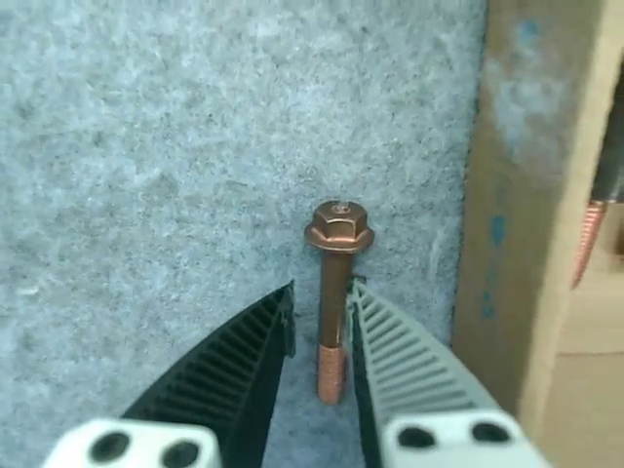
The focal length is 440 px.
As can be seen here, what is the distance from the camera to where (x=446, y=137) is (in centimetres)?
12.9

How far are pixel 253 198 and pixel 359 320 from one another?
2.02 inches

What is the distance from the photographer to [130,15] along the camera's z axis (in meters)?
0.117

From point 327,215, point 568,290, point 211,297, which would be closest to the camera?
point 568,290

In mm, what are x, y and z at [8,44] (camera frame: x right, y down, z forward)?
(-83, -52, 119)

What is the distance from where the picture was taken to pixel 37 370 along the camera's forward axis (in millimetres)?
156

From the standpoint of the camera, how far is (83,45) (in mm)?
119

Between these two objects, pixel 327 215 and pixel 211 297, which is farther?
pixel 211 297

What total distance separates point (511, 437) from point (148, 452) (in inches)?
2.32

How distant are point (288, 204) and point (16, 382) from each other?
120 mm

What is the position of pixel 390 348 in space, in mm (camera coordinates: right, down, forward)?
(17, 25, 98)

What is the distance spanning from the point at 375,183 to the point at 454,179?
24 millimetres

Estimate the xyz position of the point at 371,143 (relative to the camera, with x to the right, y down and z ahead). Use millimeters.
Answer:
(17, -26, 129)

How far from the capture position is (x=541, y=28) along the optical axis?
3.42 inches

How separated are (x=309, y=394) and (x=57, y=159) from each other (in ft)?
0.375

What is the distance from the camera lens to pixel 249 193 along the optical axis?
13.4cm

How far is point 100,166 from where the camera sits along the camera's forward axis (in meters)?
0.131

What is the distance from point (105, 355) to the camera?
0.155 metres

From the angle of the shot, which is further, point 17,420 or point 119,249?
point 17,420

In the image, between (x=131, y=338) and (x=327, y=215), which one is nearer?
(x=327, y=215)

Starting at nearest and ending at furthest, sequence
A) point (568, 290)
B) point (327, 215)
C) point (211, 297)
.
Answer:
point (568, 290) → point (327, 215) → point (211, 297)

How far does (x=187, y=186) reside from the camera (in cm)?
13.3
